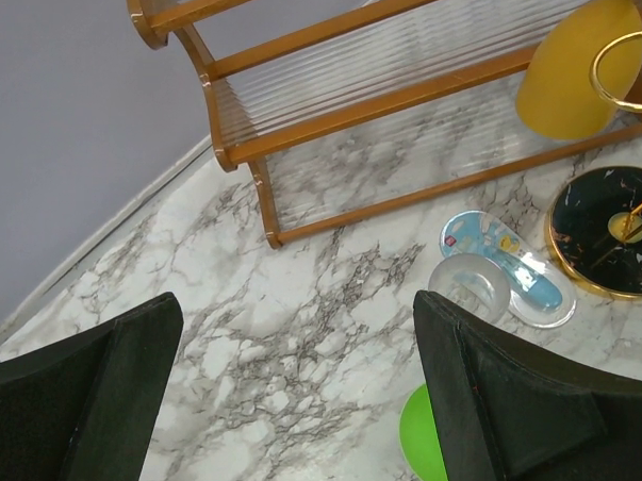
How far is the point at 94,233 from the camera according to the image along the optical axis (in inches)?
25.26

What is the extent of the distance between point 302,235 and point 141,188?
0.288 m

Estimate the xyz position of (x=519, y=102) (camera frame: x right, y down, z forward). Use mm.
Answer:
(183, -127, 388)

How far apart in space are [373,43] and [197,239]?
15.67 inches

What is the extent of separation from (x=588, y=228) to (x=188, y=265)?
1.639 feet

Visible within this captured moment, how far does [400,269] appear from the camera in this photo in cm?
51.3

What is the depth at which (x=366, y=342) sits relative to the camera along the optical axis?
491 millimetres

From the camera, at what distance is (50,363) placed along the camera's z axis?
0.082 metres

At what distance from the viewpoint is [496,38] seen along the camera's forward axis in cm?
60.2

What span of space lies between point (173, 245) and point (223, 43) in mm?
284

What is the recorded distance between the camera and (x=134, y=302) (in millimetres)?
582

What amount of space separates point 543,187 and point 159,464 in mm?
576

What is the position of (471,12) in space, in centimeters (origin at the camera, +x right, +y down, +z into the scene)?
(22.5, -34.2, 63.0)

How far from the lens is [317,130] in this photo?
42.0 cm

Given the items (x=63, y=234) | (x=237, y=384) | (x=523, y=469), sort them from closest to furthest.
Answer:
(x=523, y=469) < (x=237, y=384) < (x=63, y=234)

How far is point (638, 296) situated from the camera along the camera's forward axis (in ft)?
1.410

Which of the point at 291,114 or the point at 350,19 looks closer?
the point at 350,19

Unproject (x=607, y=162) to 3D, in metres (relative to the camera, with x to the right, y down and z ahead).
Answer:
(0.345, -0.094, 0.503)

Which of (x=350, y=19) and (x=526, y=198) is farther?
(x=526, y=198)

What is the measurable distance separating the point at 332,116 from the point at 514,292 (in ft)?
0.917

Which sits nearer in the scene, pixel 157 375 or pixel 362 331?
pixel 157 375

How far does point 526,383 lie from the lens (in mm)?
72

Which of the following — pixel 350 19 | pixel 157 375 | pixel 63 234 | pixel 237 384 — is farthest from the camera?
pixel 63 234
